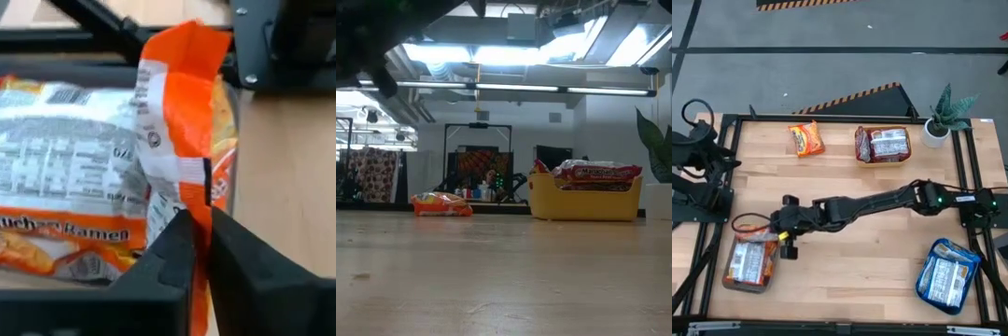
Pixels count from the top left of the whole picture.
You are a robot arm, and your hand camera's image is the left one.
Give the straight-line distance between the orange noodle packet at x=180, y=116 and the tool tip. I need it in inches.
Approximately 1.5 inches.

